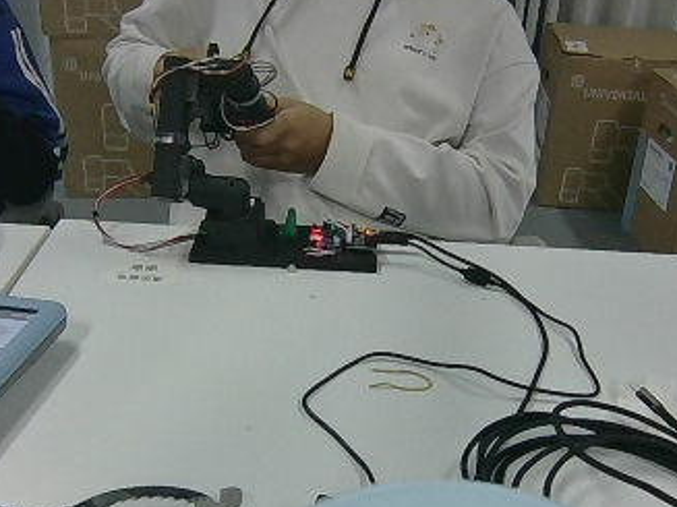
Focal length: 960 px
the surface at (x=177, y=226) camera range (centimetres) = 107.7
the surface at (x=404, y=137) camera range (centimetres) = 126.7
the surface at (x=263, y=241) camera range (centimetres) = 102.1
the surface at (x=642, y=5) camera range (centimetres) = 307.4
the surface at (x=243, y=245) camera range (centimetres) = 101.2
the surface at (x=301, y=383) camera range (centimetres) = 81.4
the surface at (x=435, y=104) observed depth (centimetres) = 130.6
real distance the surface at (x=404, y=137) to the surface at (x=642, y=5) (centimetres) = 210.0
